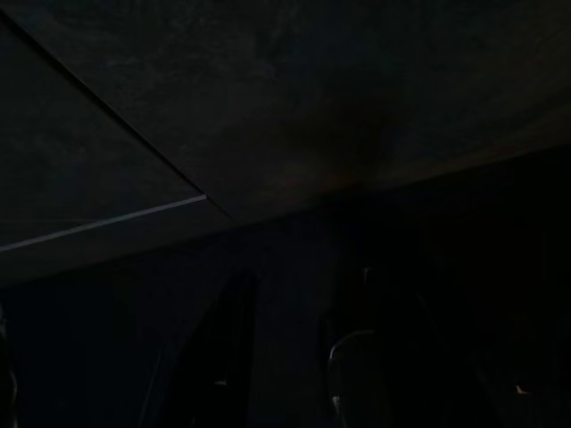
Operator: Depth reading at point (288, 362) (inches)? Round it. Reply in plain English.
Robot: 22 inches.
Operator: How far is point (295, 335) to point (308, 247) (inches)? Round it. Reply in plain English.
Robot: They're about 5 inches apart.
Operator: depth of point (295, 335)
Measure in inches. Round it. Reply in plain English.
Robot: The camera is 22 inches from point (295, 335).
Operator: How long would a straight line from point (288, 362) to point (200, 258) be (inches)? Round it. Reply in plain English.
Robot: About 8 inches, straight-line.
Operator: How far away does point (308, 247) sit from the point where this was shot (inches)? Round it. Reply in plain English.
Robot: Somewhere near 22 inches.
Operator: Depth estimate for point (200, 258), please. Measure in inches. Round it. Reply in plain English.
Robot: The depth is 23 inches.
